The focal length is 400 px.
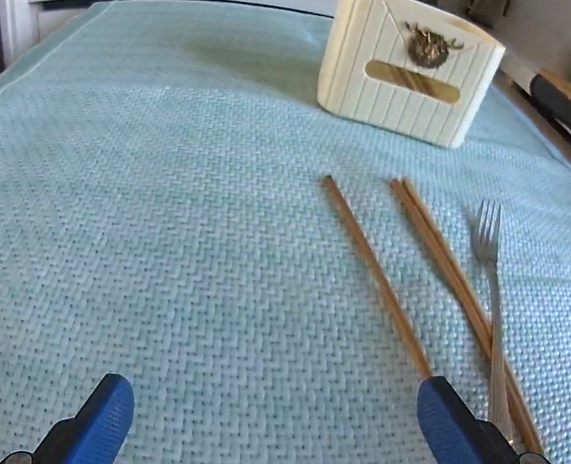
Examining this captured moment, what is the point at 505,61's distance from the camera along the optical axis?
73.2cm

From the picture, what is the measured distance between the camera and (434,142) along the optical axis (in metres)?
0.377

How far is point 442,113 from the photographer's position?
354mm

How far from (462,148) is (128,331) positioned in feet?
1.232

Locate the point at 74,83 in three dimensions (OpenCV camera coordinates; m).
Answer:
(-0.209, -0.155, 0.343)

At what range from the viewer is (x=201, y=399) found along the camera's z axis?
155mm

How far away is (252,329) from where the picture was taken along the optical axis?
0.613 feet

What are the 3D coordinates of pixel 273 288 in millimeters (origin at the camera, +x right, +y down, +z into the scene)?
(-6, 30, 208)

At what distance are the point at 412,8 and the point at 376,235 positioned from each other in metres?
0.304

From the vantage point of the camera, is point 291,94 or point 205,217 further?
point 291,94

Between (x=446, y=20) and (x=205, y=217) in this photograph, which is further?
(x=446, y=20)

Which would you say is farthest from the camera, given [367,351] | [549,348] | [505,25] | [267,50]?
[505,25]

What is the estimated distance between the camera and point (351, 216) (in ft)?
0.842

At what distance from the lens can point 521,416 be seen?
17.1cm

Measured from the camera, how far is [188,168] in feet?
0.882

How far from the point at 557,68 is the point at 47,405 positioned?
1.186 metres

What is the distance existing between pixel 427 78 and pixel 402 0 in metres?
0.131

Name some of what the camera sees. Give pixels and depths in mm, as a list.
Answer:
- pale blue woven mat (122, 207): 230 mm
- cream ribbed utensil box (405, 72): 334 mm
- metal fork (492, 291): 239 mm
